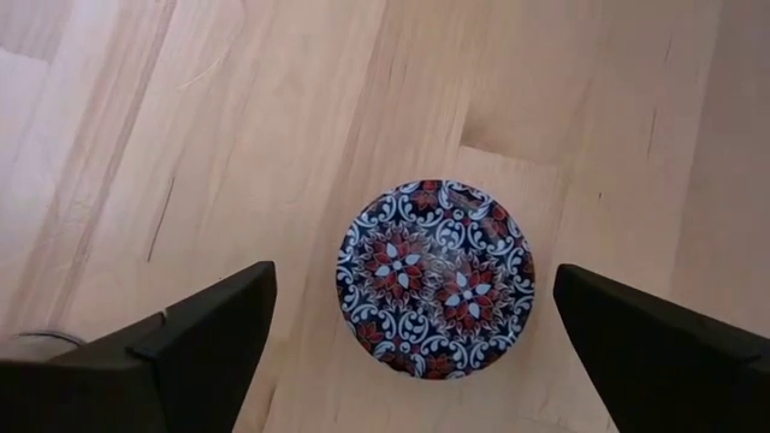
Is the breadth of the patterned tin smaller than 6 in?
Answer:
yes
The patterned tin is how far from the camera? Answer in inches.
Answer:
4.7 in
